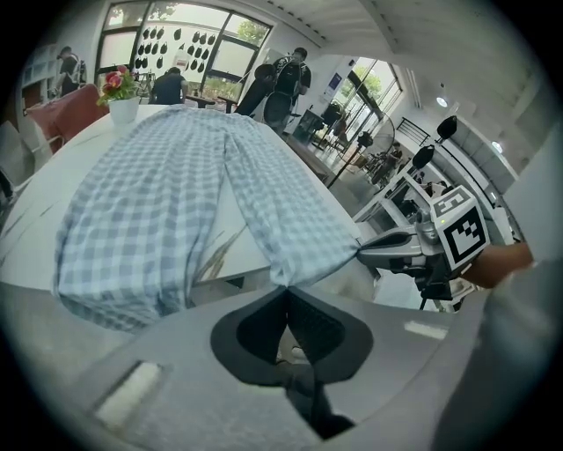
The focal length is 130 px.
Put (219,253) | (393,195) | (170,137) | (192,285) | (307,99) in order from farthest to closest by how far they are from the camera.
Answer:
(307,99) → (393,195) → (170,137) → (219,253) → (192,285)

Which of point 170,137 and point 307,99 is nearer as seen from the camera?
point 170,137

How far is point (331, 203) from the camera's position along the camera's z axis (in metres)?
0.32

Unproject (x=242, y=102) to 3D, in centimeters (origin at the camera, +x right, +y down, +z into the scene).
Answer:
(-30.8, -88.0, 77.0)

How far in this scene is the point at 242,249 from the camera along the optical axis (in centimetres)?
14.0

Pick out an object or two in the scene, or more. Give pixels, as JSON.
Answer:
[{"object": "trousers", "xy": [159, 193]}]

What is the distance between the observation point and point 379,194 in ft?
4.09

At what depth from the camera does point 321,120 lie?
3341 millimetres

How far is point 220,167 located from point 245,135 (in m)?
0.21

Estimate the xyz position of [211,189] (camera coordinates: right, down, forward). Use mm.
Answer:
(-101, -43, 170)

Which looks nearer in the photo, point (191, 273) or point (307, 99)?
point (191, 273)

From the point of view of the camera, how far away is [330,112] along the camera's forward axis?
323.3cm

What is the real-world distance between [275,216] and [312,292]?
110 millimetres

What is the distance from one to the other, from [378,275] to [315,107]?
422.0cm

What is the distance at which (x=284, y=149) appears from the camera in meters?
0.45

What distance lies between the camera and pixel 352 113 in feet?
12.41

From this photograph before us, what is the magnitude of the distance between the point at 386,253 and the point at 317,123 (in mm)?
4443

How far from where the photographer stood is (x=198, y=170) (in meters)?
0.18
